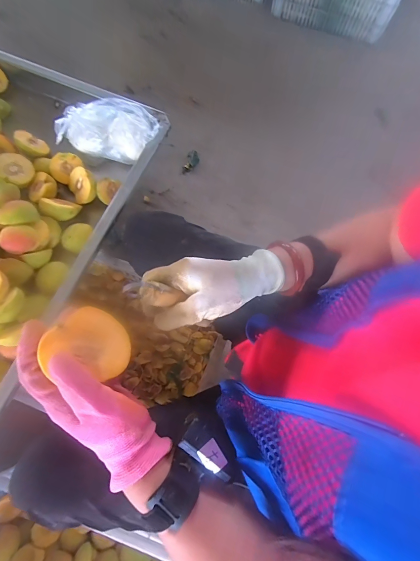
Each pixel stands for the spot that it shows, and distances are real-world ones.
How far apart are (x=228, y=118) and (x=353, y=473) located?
4.605 ft

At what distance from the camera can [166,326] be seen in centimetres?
30.5

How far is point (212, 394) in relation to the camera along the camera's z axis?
551mm

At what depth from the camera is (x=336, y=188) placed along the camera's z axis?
1796 millimetres

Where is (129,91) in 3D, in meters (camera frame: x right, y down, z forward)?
(-0.328, -0.766, 1.186)

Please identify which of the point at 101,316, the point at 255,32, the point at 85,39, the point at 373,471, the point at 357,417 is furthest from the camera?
the point at 255,32

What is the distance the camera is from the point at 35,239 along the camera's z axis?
49.2 centimetres

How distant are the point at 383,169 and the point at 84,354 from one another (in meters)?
2.00

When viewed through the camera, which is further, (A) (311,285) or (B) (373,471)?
(A) (311,285)

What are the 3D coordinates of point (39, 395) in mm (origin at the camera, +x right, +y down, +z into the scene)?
(-145, 97, 249)

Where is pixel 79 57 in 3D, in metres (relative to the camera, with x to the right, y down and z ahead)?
(-0.561, -0.960, 1.259)

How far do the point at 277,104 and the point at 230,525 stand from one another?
1.76 meters

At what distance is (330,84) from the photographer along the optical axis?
1478 millimetres

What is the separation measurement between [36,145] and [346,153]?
5.443 ft

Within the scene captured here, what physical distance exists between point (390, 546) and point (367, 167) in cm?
197.3

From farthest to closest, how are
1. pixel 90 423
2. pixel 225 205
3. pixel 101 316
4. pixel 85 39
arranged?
pixel 85 39
pixel 225 205
pixel 101 316
pixel 90 423

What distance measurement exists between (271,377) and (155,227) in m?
0.29

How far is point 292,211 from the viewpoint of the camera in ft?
3.49

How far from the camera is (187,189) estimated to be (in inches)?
41.92

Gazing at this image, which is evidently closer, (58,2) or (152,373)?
(152,373)

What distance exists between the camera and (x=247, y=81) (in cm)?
148.3

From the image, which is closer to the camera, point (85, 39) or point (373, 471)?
point (373, 471)

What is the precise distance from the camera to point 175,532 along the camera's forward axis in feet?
0.84
